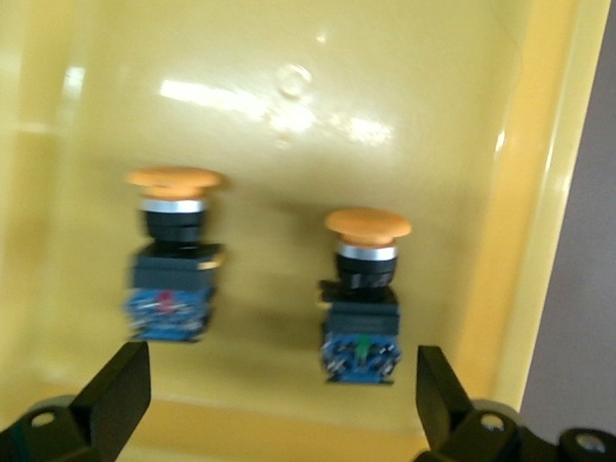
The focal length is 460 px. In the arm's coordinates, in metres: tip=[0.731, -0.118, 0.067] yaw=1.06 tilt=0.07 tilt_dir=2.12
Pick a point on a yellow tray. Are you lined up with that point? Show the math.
Yellow tray: at (393, 58)
Going straight down, the gripper lands at: (290, 301)
Offset right in the image ~ 0.053 m
Offset up in the image ~ 0.120 m
Image right, in the arm's axes = (cos(yaw), sin(yaw)) = (cos(1.06), sin(1.06)) = (0.489, 0.872)
Image up, in the arm's axes = (-sin(yaw), cos(yaw)) = (-0.872, 0.489)
Move = offset right * image right + offset up * image up = 0.053 * (0.489, 0.872) + 0.120 * (-0.872, 0.489) = (-0.079, 0.105) m
Goal = tip + move = (0.731, -0.118) + (-0.079, 0.105) = (0.652, -0.013) m
Length of the move = sqrt((-0.079)**2 + 0.105**2) = 0.131 m
Lined up (within 0.02 m)? 0.131 >= 0.02, so no
